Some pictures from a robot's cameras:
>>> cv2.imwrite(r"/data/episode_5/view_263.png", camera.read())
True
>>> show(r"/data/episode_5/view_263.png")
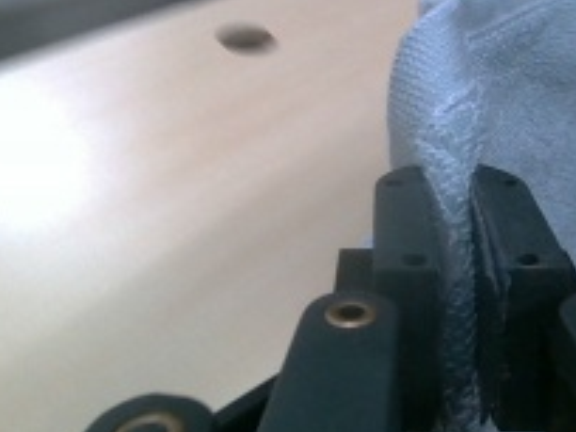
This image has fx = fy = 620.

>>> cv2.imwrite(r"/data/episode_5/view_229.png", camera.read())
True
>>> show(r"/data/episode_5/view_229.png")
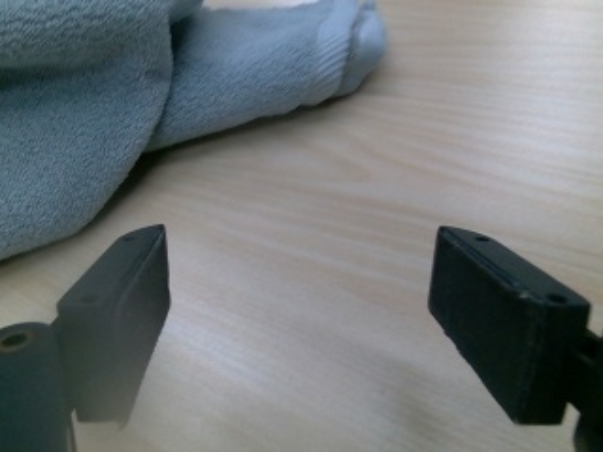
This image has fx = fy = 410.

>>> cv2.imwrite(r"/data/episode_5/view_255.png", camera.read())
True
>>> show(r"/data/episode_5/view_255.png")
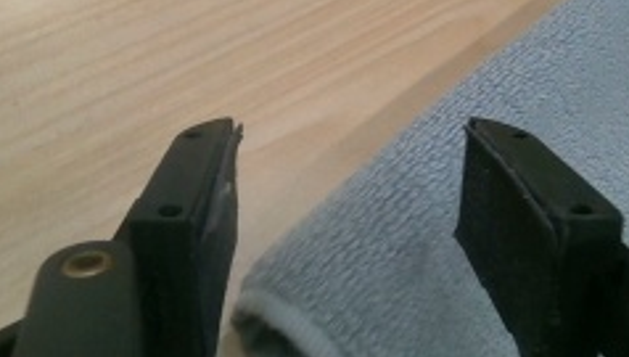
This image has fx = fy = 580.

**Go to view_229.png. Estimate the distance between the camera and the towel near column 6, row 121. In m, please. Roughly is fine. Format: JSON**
{"value_m": 0.19}

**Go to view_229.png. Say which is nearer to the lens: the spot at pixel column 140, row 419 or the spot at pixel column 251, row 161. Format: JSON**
{"value": "spot at pixel column 140, row 419"}

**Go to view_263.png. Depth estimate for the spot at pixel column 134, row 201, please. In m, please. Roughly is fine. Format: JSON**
{"value_m": 0.40}

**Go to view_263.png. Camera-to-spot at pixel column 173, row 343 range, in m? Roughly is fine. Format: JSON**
{"value_m": 0.32}

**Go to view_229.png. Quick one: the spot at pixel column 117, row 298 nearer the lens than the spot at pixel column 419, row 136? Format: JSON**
{"value": true}

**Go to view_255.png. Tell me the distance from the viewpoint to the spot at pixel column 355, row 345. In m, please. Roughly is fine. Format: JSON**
{"value_m": 0.10}

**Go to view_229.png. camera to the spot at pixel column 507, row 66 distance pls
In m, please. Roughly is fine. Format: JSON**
{"value_m": 0.24}

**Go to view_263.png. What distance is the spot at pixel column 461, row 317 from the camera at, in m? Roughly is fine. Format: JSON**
{"value_m": 0.09}

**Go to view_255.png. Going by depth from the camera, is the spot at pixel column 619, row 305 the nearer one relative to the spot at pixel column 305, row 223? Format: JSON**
{"value": true}

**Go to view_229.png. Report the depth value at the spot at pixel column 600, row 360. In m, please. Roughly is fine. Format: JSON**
{"value_m": 0.07}

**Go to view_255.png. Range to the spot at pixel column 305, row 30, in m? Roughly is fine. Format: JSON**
{"value_m": 0.18}

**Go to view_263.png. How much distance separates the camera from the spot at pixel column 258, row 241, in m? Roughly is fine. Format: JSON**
{"value_m": 0.37}

